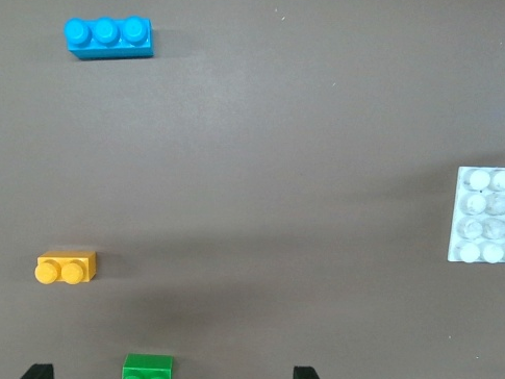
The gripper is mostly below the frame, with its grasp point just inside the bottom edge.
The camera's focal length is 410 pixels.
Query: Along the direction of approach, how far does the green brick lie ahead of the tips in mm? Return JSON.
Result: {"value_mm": 340}
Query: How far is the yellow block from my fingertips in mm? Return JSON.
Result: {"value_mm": 344}
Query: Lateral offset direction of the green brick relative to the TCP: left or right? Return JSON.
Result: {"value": "left"}
